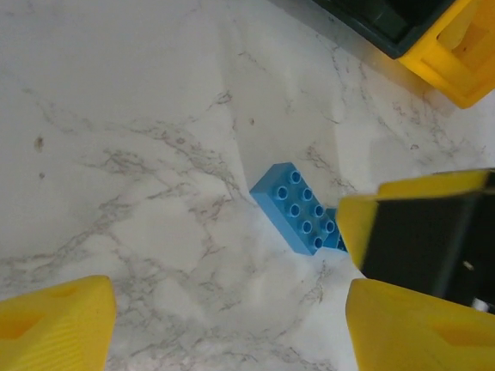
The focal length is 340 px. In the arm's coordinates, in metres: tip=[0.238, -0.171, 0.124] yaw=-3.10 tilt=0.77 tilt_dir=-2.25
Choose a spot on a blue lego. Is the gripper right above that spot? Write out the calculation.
Blue lego: at (289, 202)
Where the gripper would land: (123, 246)
Offset right in the picture ≈ 0.105 m
Offset up in the picture ≈ 0.027 m
Picture right, in the arm's axes = (cos(yaw), sin(yaw)) = (cos(-3.10), sin(-3.10)) = (-0.999, -0.042)
Picture up, in the arm's axes = (-sin(yaw), cos(yaw)) = (0.042, -0.999)
Move = offset right × picture right + offset up × picture up = 0.105 × (-0.999, -0.042) + 0.027 × (0.042, -0.999) = (-0.104, -0.031) m
Goal = tip + move = (0.238, -0.171) + (-0.104, -0.031) = (0.134, -0.202) m
Distance to move = √((-0.104)² + (-0.031)²) = 0.109 m
Lined up (within 0.02 m)? 0.109 ≥ 0.02, so no
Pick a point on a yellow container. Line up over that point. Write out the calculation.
Yellow container: at (458, 56)
Where the gripper would land: (123, 246)
Offset right in the picture ≈ 0.300 m
Offset up in the picture ≈ 0.167 m
Picture right, in the arm's axes = (cos(yaw), sin(yaw)) = (cos(-3.10), sin(-3.10)) = (-0.999, -0.042)
Picture up, in the arm's axes = (-sin(yaw), cos(yaw)) = (0.042, -0.999)
Move = offset right × picture right + offset up × picture up = 0.300 × (-0.999, -0.042) + 0.167 × (0.042, -0.999) = (-0.293, -0.179) m
Goal = tip + move = (0.238, -0.171) + (-0.293, -0.179) = (-0.055, -0.350) m
Distance to move = √((-0.293)² + (-0.179)²) = 0.343 m
Lined up before the move (within 0.02 m)? 0.343 ≥ 0.02, so no
